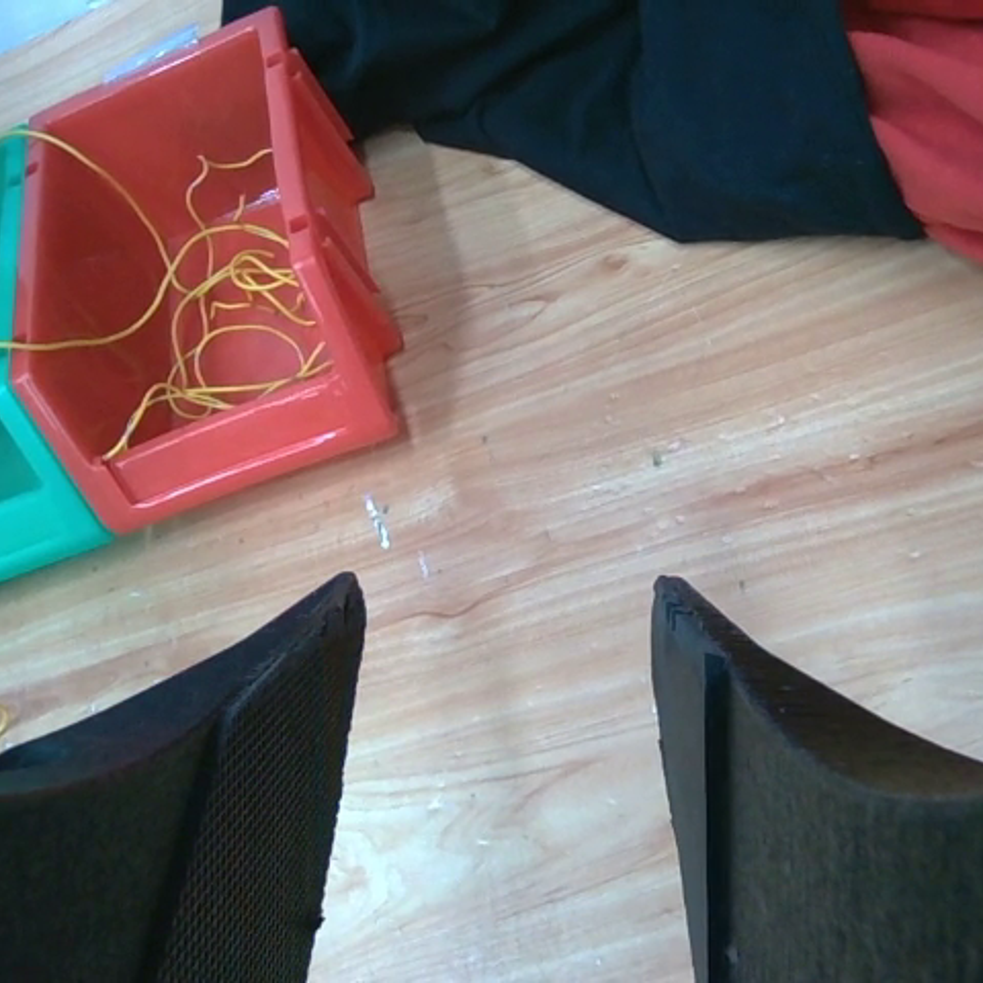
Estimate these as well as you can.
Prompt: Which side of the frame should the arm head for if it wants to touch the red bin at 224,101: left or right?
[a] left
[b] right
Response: a

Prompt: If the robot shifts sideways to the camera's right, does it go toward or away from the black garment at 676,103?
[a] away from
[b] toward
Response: b

